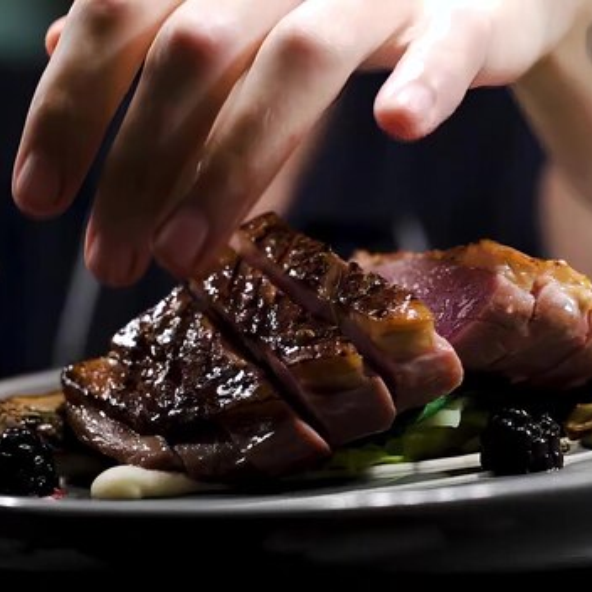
<question>Next: the surface at (202,216) or the sliced meat at (530,315), which is closer to the camera?
A. the sliced meat at (530,315)
B. the surface at (202,216)</question>
<answer>B. the surface at (202,216)</answer>
<question>Next: the surface at (17,411) or the blackberry at (520,443), which is closer to the camera?
A. the blackberry at (520,443)
B. the surface at (17,411)</question>
<answer>A. the blackberry at (520,443)</answer>
<question>Guess how far the surface at (458,317) is from the lens.
A. 0.520 m
B. 0.124 m
C. 0.322 m
D. 0.200 m</question>
<answer>A. 0.520 m</answer>
<question>Compute the norm of the vector from the surface at (241,429) to the blackberry at (520,443).
A. 0.016 m
B. 0.072 m
C. 0.034 m
D. 0.007 m</question>
<answer>B. 0.072 m</answer>
